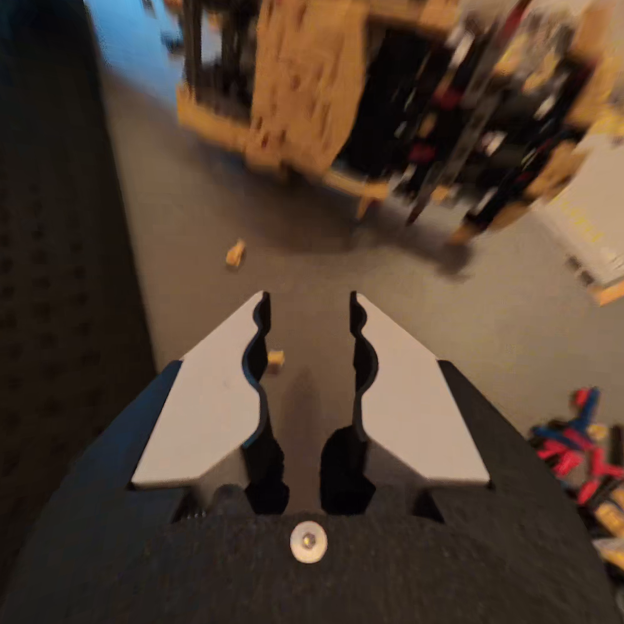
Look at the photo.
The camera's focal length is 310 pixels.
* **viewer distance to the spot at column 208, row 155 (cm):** 26.5
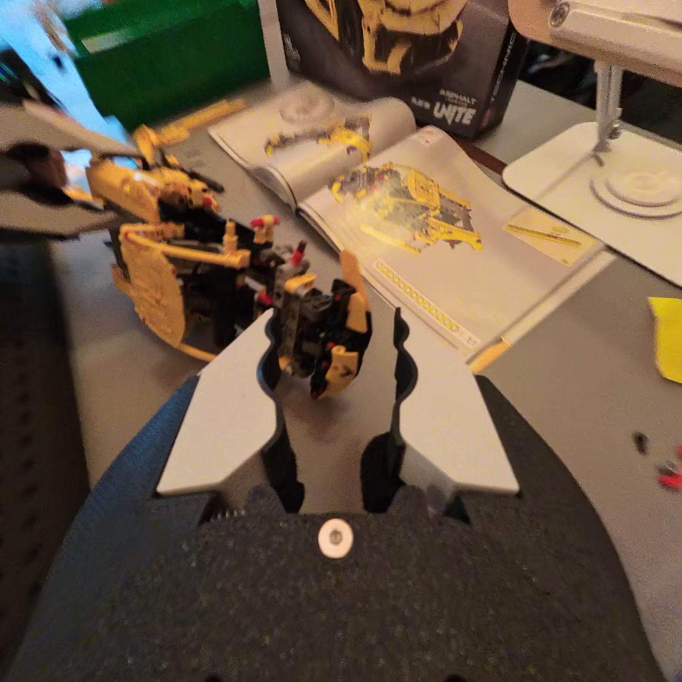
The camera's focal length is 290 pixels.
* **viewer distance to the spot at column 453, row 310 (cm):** 25.8
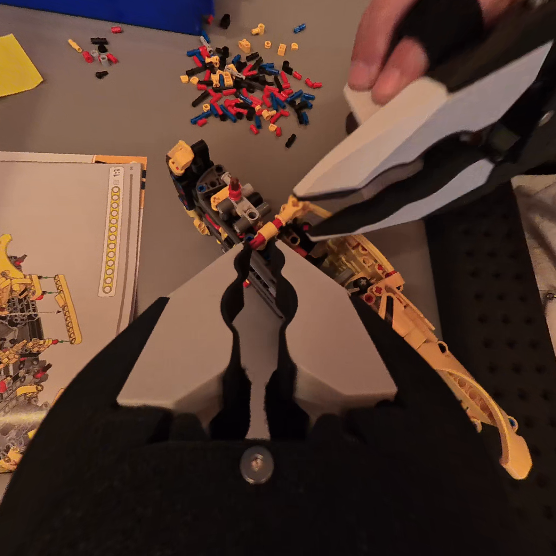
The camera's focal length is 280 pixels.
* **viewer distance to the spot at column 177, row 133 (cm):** 28.3
